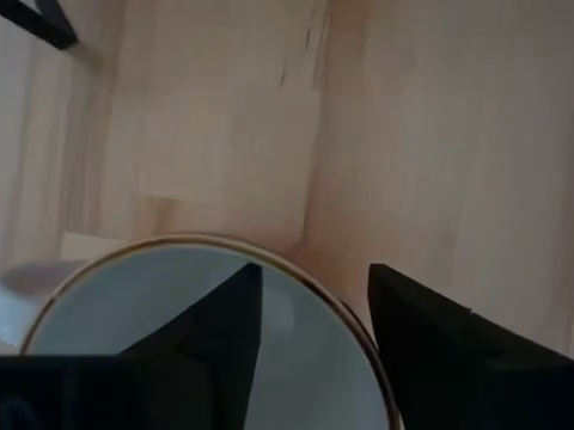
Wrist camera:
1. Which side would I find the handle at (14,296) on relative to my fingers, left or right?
Left.
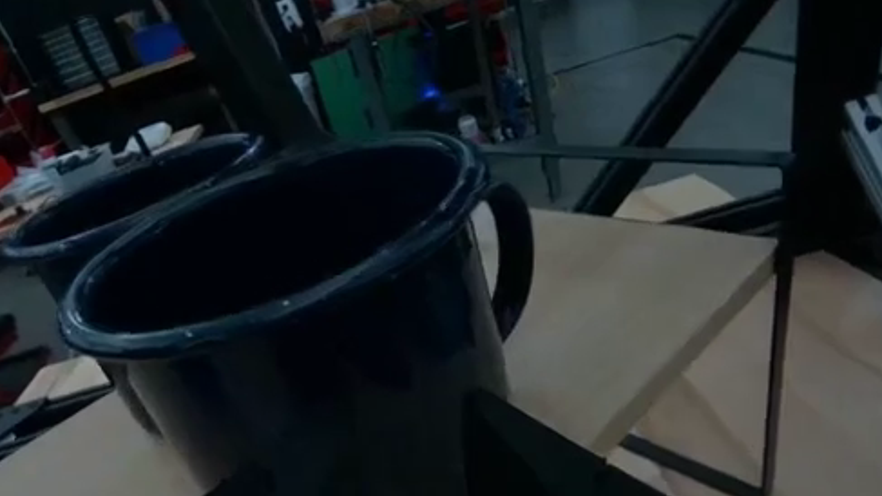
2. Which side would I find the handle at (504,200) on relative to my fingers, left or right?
Right.
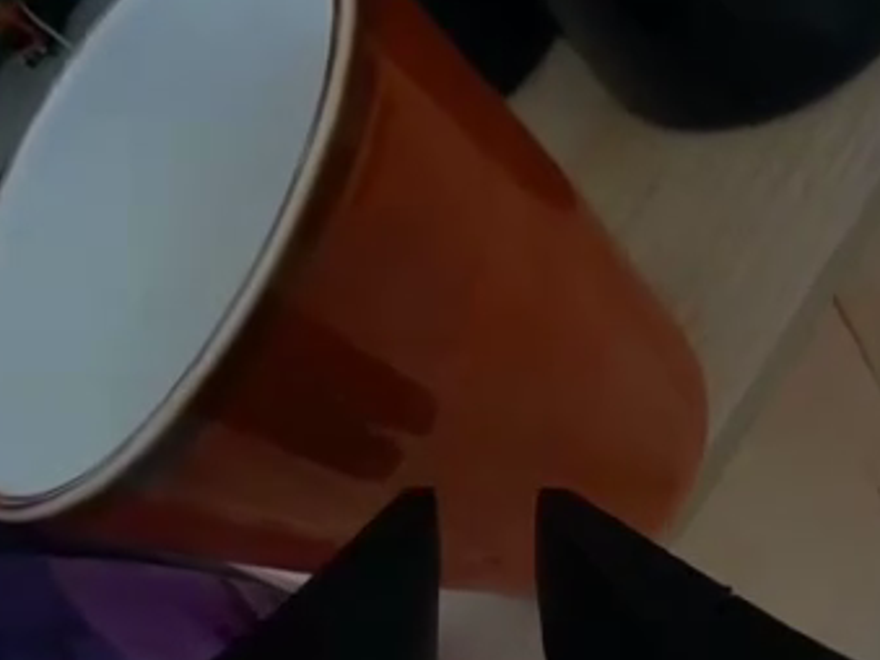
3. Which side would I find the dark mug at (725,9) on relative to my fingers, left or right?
Right.
